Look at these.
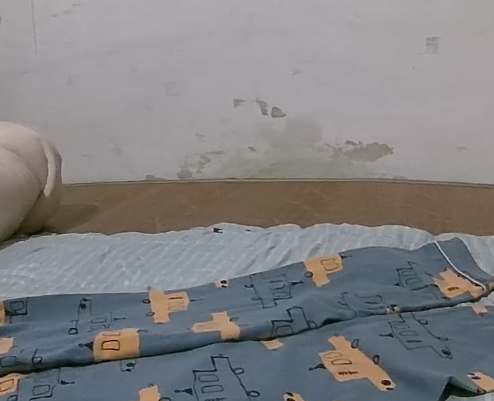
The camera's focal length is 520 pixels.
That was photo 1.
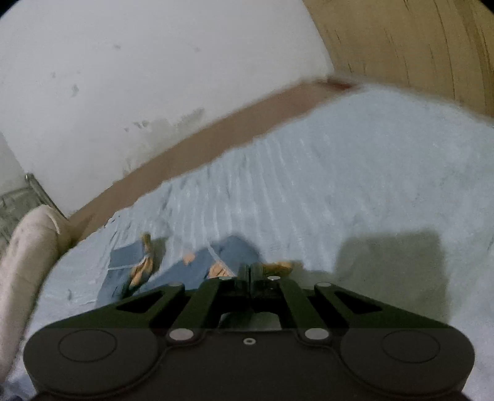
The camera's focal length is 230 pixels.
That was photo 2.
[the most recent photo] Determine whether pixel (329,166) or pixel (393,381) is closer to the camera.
The nearer one is pixel (393,381).
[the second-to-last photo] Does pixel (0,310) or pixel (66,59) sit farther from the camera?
That would be pixel (66,59).
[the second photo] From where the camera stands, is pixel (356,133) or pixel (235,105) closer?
The nearer one is pixel (356,133).
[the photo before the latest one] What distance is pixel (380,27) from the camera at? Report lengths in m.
Approximately 1.49 m.
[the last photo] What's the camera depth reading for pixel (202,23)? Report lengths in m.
0.89 m from the camera.
